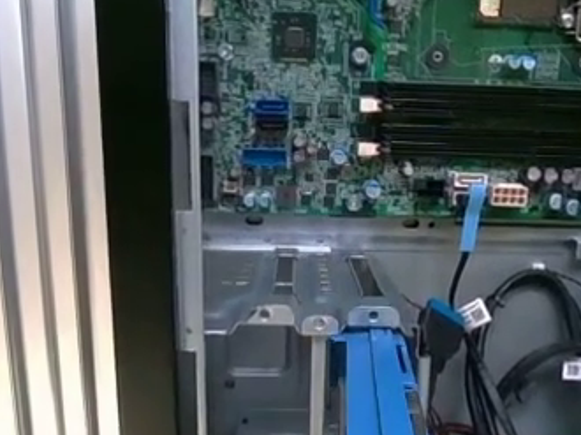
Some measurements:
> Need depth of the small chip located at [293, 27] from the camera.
33.7 centimeters.
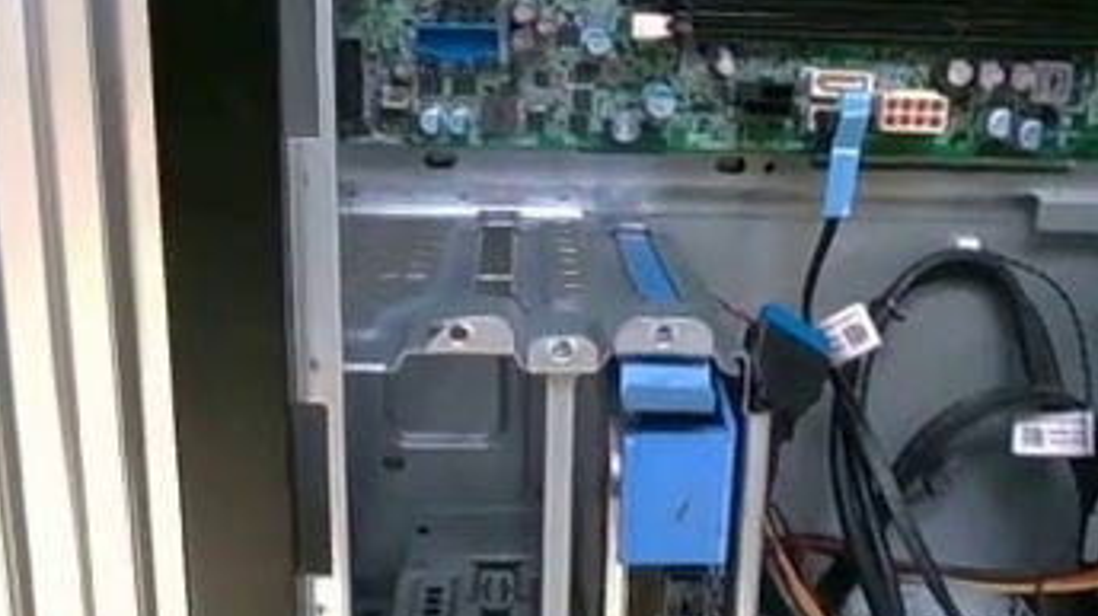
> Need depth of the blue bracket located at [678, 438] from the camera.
23.0 centimeters.
